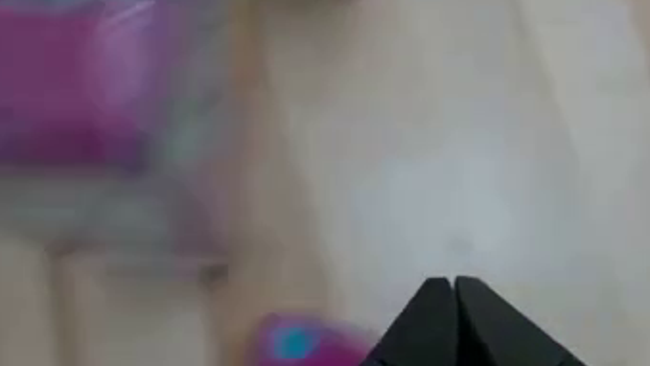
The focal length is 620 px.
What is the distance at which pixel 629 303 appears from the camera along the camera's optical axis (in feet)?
0.652

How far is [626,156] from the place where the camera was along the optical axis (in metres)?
0.216

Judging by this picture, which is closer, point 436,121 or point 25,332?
point 25,332

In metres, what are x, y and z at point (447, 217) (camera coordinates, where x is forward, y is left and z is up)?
(0.203, -0.041, -0.011)

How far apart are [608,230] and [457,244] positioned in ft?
0.182

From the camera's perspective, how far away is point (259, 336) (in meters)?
0.186

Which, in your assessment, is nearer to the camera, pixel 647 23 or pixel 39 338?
pixel 39 338

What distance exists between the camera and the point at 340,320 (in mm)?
189

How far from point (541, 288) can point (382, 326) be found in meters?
0.055

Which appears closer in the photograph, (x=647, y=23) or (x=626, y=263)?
(x=626, y=263)

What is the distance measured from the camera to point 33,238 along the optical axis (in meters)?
0.189

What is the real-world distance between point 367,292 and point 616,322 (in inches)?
3.32

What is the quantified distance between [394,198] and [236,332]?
0.065m

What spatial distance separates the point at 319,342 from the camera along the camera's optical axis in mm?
183

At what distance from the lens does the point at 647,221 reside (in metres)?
0.209

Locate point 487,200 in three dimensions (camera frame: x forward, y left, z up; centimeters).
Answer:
(20.6, -5.5, -0.6)

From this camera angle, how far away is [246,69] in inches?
8.36

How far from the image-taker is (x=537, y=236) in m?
0.204

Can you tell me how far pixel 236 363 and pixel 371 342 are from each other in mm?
40

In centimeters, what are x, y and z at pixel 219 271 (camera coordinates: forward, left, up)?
(19.1, 3.1, -2.7)

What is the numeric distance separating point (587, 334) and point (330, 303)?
0.085 meters
